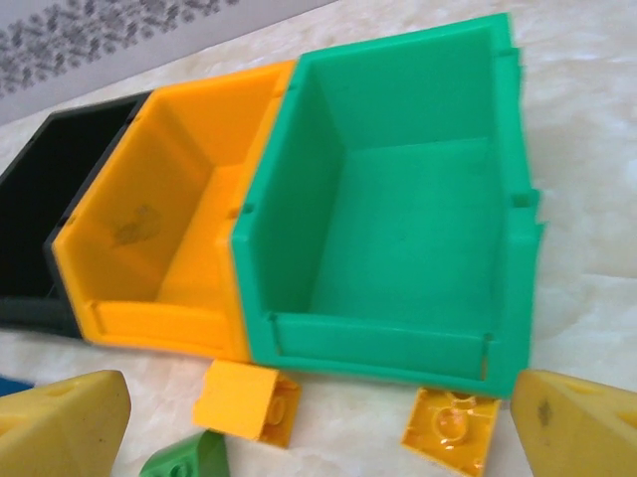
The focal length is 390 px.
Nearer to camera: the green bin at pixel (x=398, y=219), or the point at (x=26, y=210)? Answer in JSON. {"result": "green bin at pixel (x=398, y=219)"}
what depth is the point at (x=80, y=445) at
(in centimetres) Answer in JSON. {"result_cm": 7.6}
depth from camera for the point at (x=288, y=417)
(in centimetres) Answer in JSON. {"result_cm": 19.8}
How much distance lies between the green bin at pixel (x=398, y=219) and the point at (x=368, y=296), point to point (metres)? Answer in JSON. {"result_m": 0.055}
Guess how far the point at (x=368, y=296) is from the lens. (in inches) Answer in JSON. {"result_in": 8.7}
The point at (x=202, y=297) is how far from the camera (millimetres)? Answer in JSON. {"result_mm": 264}
